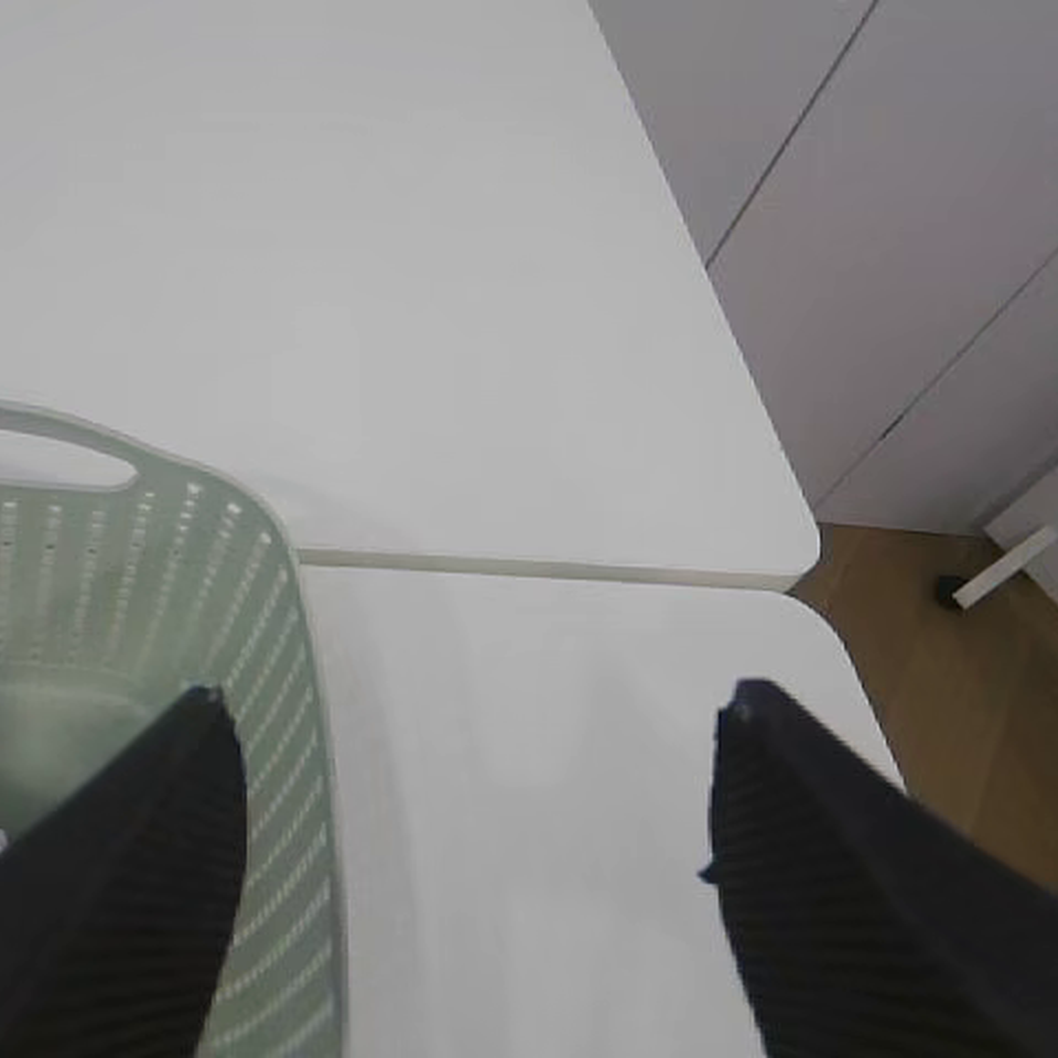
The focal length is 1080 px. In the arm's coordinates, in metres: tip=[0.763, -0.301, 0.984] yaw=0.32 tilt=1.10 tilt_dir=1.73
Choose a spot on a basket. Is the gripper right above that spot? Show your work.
Basket: pixel (62, 664)
Spot straight below the gripper: (250, 1023)
Offset right in the picture ~ -0.060 m
Offset up in the picture ~ 0.101 m
Picture right, in the arm's axes = (cos(yaw), sin(yaw)) = (cos(0.32), sin(0.32)) = (0.949, 0.315)
Picture up, in the arm's axes = (-sin(yaw), cos(yaw)) = (-0.315, 0.949)
Move = offset right * picture right + offset up * picture up = -0.060 * (0.949, 0.315) + 0.101 * (-0.315, 0.949) = (-0.089, 0.077) m
New position = tip + move = (0.763, -0.301) + (-0.089, 0.077) = (0.674, -0.224) m
Length of the move = sqrt((-0.089)**2 + 0.077**2) = 0.118 m
Lined up (within 0.02 m)? 0.118 >= 0.02, so no
